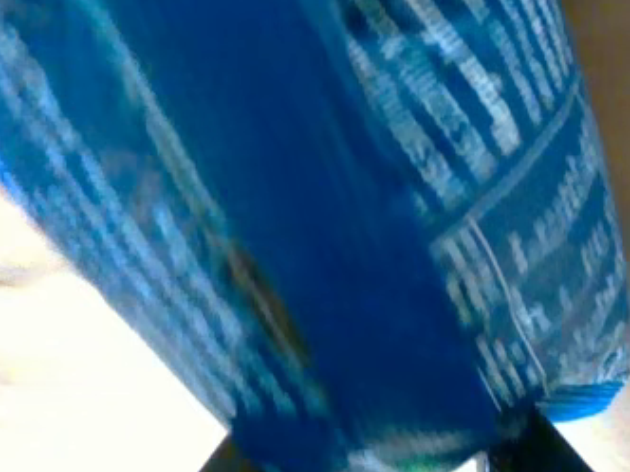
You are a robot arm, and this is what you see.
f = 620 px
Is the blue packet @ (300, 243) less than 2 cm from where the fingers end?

nope

